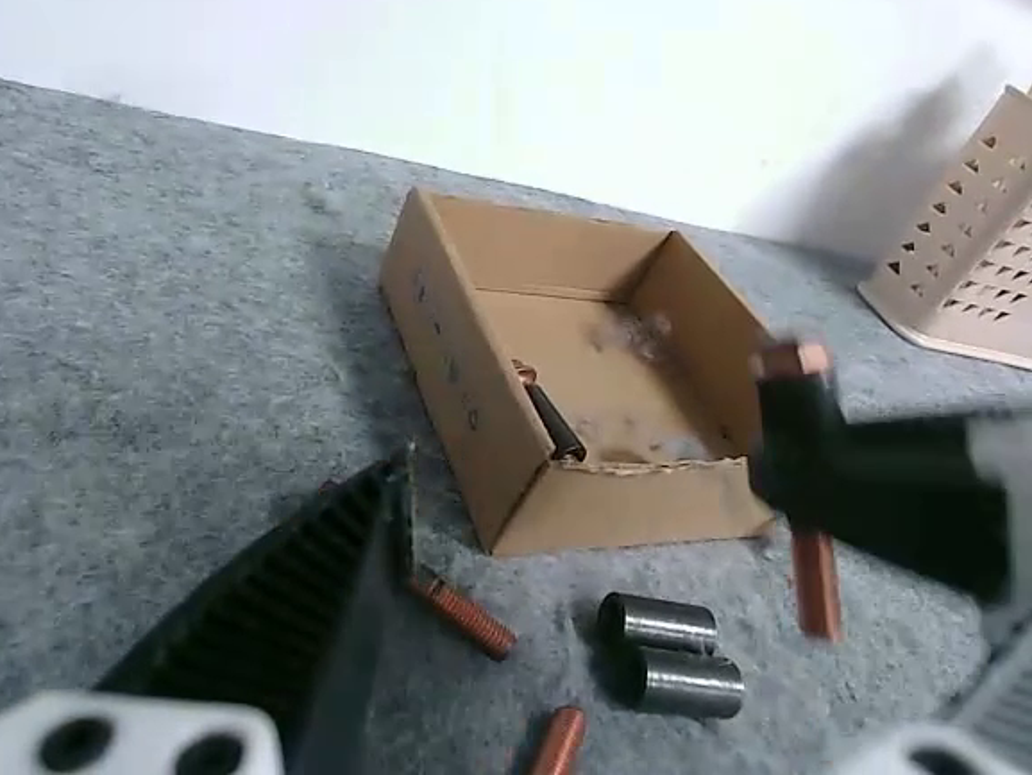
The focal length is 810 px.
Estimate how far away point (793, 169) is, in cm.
57.3
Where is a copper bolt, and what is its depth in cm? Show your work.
Pixel: (464, 613)
Endpoints: (425, 580), (509, 650)
Size in the image = √((509 - 425)² + (650 - 580)²) = 109 px
True size ≈ 3.1 cm
Depth = focal length × true size / size in the image = 810 × 3.1 / 109 = 23.0 cm
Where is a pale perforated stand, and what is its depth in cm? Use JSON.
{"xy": [952, 287], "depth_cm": 52.6}
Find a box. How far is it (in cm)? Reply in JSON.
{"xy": [673, 442], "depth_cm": 34.9}
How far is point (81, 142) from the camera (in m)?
0.383
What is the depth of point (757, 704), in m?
0.258
